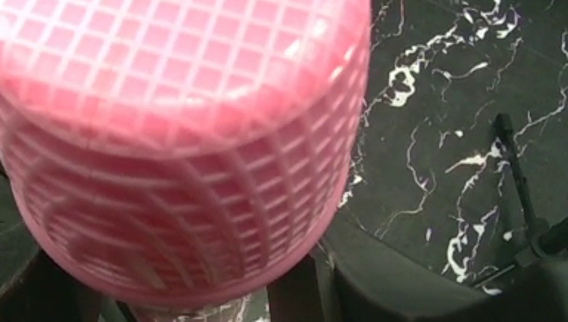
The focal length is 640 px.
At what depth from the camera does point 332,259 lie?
0.09 meters

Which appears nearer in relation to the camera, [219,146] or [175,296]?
[219,146]

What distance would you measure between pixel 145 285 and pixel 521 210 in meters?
0.50

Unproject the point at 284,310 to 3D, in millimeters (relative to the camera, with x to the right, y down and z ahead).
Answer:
(0, 26, 118)

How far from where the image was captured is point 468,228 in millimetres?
524

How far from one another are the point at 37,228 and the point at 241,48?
0.04 m

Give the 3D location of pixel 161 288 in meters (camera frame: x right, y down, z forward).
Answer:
(-0.015, 0.015, 0.076)

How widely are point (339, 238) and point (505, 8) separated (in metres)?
0.58

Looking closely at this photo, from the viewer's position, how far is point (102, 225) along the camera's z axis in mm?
65

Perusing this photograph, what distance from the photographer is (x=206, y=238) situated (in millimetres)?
66

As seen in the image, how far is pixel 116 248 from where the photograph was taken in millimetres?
69

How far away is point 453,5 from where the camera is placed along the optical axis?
0.62 m

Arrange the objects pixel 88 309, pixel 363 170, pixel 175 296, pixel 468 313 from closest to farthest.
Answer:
pixel 468 313 < pixel 175 296 < pixel 88 309 < pixel 363 170

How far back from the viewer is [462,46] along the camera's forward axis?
600mm

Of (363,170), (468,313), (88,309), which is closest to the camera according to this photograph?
(468,313)

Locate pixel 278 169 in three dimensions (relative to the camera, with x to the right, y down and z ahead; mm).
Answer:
(-1, 1, 62)

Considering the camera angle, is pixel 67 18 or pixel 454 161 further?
pixel 454 161

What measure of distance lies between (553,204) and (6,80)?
0.54 metres

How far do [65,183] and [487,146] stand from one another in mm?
529

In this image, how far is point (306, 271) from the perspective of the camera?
0.10m

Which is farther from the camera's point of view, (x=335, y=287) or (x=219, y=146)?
(x=335, y=287)

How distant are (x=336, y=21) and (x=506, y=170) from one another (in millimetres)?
519

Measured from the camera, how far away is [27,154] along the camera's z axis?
0.06 meters
